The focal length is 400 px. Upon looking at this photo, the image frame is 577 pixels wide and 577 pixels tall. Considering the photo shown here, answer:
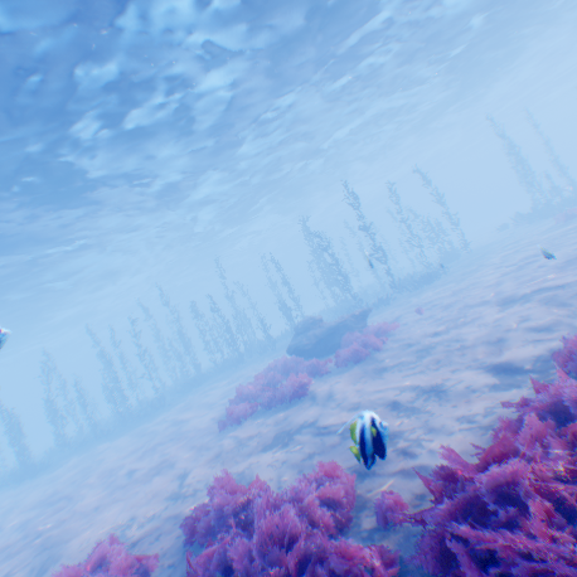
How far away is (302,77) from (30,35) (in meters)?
13.0

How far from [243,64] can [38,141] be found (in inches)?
354

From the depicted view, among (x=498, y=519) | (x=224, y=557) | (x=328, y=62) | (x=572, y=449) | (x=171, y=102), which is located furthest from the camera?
(x=328, y=62)

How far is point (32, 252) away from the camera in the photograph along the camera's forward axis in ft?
82.5

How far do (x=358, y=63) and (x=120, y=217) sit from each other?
17808 mm

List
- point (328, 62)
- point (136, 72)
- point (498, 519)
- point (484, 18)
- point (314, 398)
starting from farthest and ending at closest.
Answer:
1. point (484, 18)
2. point (328, 62)
3. point (136, 72)
4. point (314, 398)
5. point (498, 519)

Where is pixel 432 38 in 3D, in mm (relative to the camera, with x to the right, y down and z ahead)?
(8397, -14646, 22480)

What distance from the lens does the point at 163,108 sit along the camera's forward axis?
16.7 m

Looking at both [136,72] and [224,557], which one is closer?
[224,557]

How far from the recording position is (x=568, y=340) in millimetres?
6373

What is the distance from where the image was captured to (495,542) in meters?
3.67

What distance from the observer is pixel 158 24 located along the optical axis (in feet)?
39.7

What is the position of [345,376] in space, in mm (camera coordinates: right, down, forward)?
(1719, 2601, 12852)

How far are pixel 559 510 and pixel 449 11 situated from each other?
24.2m

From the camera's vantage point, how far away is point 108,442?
23569mm

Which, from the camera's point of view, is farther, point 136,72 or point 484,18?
point 484,18

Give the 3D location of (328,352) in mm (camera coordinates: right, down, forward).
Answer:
(1636, 2594, 17643)

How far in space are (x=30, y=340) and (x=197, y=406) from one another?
43.5 metres

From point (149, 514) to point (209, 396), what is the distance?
13.3 meters

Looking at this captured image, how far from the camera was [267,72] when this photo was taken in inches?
701

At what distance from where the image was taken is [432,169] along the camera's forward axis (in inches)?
2993

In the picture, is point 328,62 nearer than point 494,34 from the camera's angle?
Yes

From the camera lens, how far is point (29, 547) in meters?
11.2
